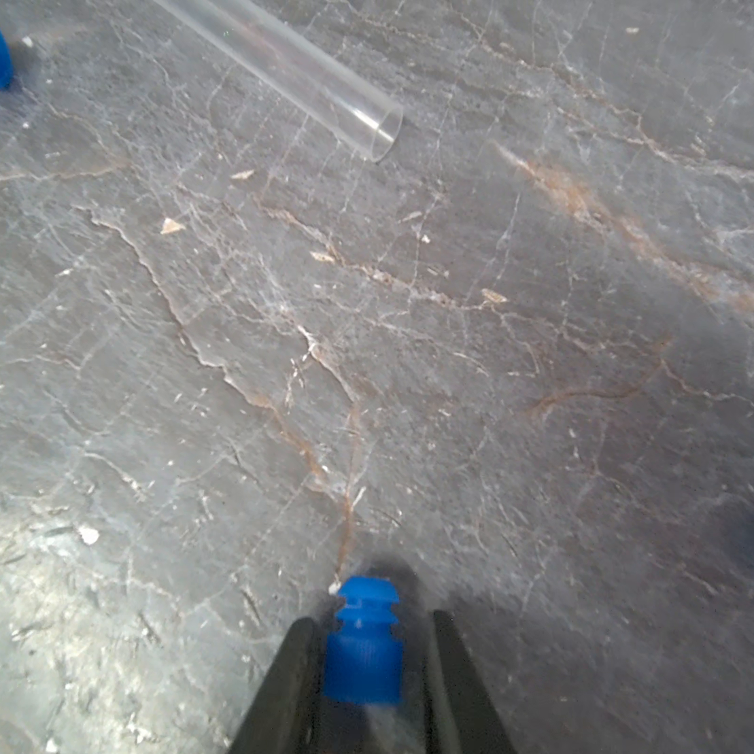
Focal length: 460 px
**How much approach distance remains between the fingertips and the tube at (337, 97), in millimetres? A rough figure will do. Answer in JSON.**
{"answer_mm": 97}

**How far is the tube at (337, 97) laterally from where the fingertips are, in millimetres? A rough figure will do. Answer in JSON. Positive means right.**
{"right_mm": -10}

**Do the fingers need to come up or go down in the wrist cam's view to aim at the tube at (337, 97)? Answer in JSON.**
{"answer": "up"}

**how far left right up down to get on the blue stopper at (364, 653)
(in millimetres) A rough figure will do. Answer in JSON. Use signs: + is right and up.**
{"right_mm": -1, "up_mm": 5}

